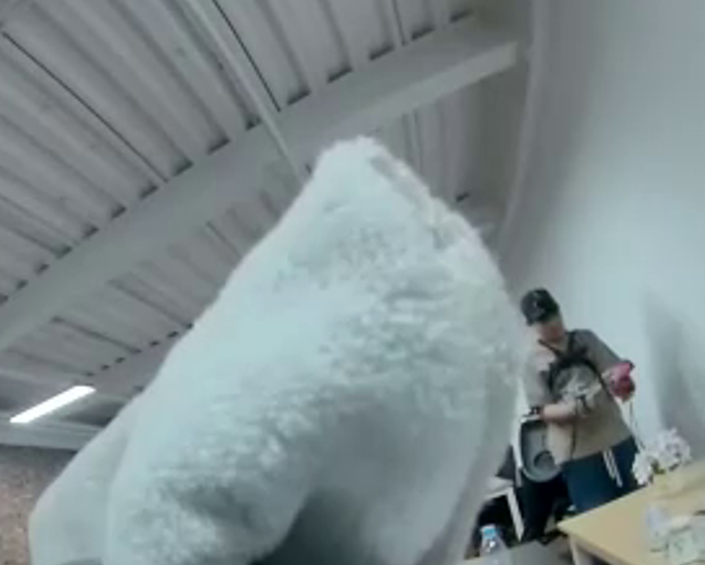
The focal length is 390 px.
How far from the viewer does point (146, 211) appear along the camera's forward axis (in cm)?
218.8

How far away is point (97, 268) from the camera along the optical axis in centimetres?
213.7

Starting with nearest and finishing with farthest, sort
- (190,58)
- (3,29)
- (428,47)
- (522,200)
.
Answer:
(3,29) < (190,58) < (428,47) < (522,200)

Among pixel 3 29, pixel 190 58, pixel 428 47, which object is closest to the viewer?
pixel 3 29

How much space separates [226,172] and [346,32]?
984mm

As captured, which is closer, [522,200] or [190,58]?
[190,58]

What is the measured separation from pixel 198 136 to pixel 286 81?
1.880 feet

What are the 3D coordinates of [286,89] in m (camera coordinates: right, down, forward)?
(-0.300, -1.084, 2.172)

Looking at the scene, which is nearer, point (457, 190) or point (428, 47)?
point (428, 47)

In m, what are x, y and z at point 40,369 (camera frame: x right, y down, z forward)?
(-3.246, 0.853, 3.168)

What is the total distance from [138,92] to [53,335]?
250.0cm

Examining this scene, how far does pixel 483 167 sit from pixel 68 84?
3.07 m

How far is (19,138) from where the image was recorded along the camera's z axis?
150.2cm

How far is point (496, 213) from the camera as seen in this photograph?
12.156ft

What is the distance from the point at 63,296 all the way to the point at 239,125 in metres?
1.61

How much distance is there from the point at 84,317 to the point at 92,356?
0.83 meters

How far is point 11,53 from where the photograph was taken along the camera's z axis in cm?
120.6

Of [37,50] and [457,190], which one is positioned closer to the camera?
[37,50]

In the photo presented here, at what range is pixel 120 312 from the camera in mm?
3053

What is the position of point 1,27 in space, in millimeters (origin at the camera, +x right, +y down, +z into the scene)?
(-1295, -1203, 1102)

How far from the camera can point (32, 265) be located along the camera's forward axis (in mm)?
2161

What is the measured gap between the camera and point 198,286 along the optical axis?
3262mm

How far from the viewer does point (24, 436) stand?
317.6cm
